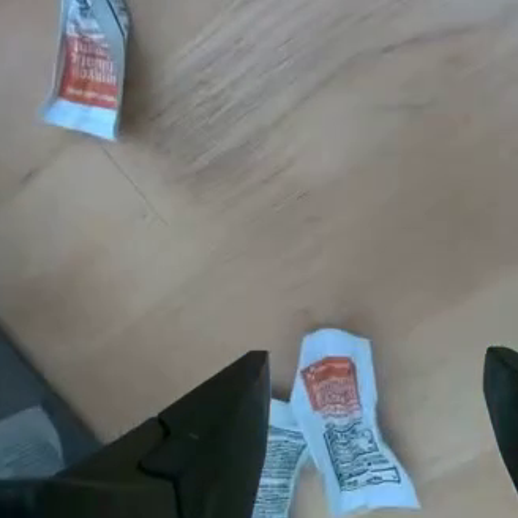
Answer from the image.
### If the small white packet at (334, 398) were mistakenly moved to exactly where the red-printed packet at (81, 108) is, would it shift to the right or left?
left

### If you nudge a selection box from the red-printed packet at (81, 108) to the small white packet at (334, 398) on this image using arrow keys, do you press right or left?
right

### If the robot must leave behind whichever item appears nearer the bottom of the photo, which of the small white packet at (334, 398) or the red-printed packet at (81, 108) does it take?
the red-printed packet

